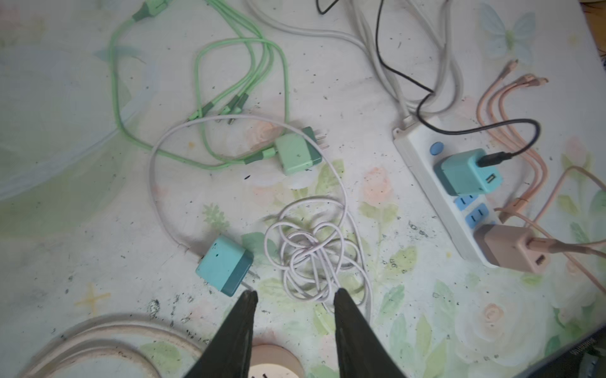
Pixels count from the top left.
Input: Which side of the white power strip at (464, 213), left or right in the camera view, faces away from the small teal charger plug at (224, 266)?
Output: right
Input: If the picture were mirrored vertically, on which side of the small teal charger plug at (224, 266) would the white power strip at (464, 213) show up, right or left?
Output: right
